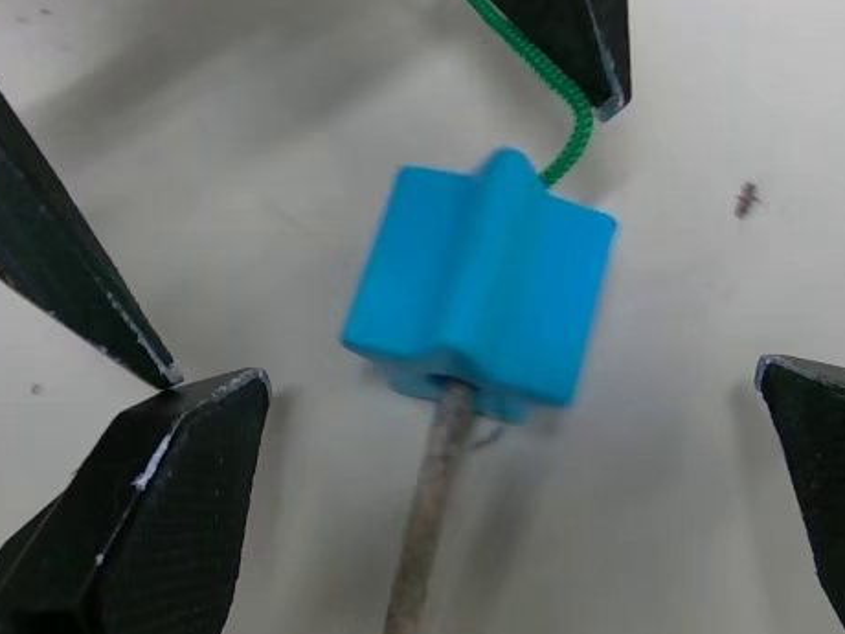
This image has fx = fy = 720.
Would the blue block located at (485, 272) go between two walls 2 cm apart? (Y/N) N.
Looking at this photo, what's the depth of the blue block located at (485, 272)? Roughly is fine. 9 cm.
